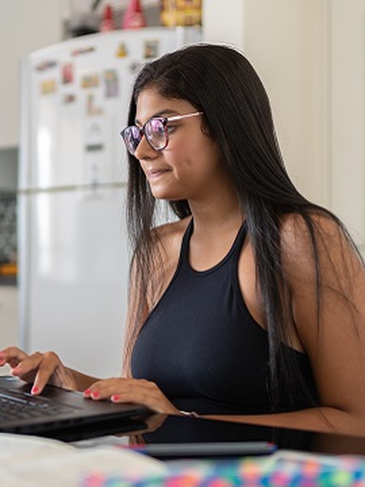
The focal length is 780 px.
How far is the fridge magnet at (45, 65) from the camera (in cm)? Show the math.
Edge pixels: (35, 69), (56, 61)
True size ≈ 9.7 cm
Size in pixels = √((56 - 35)² + (69 - 61)²) = 22 px
Depth = focal length × true size / size in pixels = 780 × 9.7 / 22 = 343.9 cm
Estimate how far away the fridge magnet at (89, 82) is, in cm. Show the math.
Edge pixels: (80, 82), (99, 82)
True size ≈ 7.4 cm
Size in pixels = 99 - 80 = 19 px
Depth = focal length × true size / size in pixels = 780 × 7.4 / 19 = 303.8 cm
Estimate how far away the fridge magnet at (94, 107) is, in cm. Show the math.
Edge pixels: (92, 93), (92, 115)
True size ≈ 8.8 cm
Size in pixels = 115 - 93 = 22 px
Depth = focal length × true size / size in pixels = 780 × 8.8 / 22 = 312.0 cm
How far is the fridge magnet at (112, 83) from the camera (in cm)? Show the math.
Edge pixels: (110, 69), (112, 97)
True size ≈ 10.9 cm
Size in pixels = √((112 - 110)² + (97 - 69)²) = 28 px
Depth = focal length × true size / size in pixels = 780 × 10.9 / 28 = 303.6 cm
